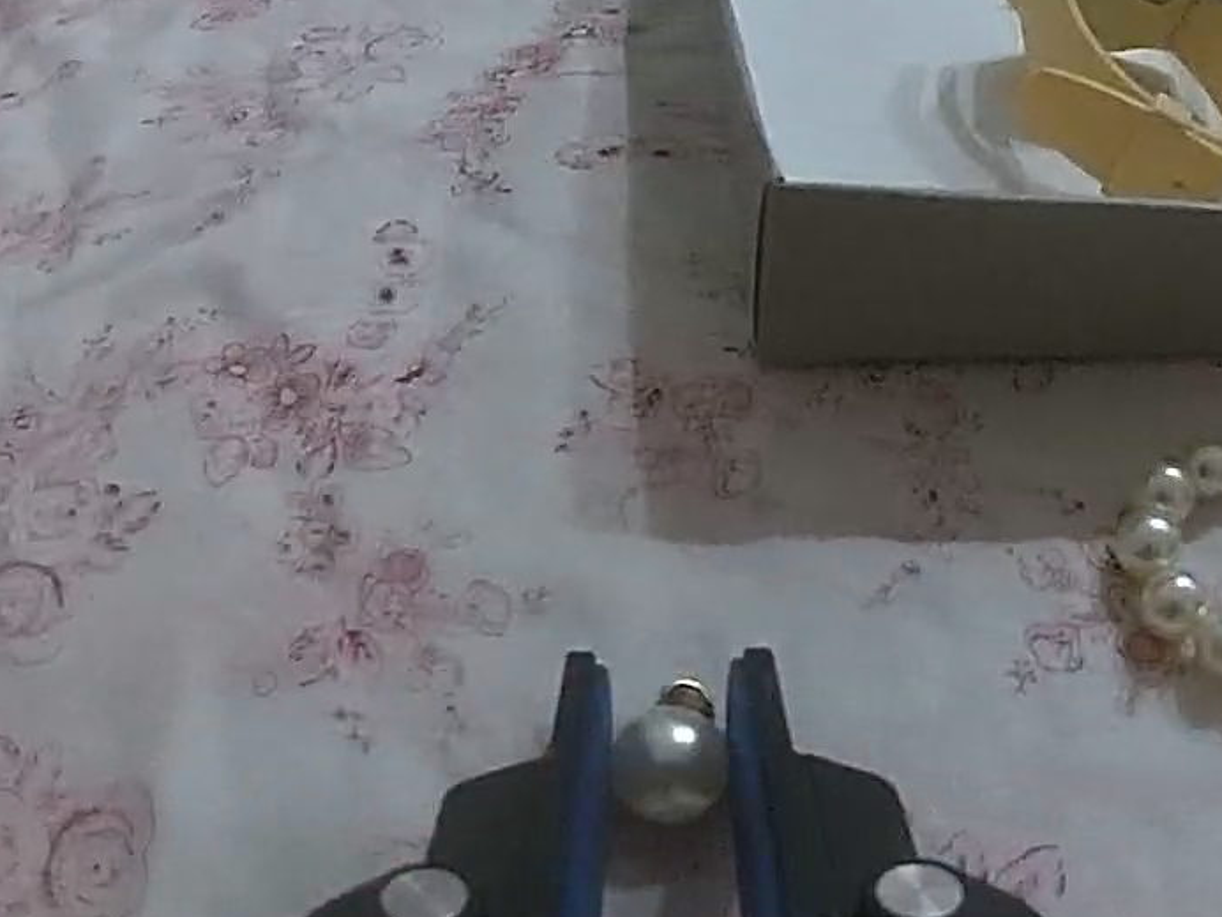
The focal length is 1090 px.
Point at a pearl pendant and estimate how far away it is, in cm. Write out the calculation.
Position in the image: (668, 758)
Edges: (650, 706), (685, 821)
Apparent size = sqrt((685 - 650)^2 + (821 - 706)^2) = 120 px
Physical size ≈ 1.4 cm
Depth = focal length * physical size / apparent size = 1090 * 1.4 / 120 = 12.7 cm
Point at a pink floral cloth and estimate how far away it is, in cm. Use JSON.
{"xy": [89, 409], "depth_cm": 15.8}
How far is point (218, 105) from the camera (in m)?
0.212
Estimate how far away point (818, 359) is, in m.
0.160
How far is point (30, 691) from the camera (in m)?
0.127
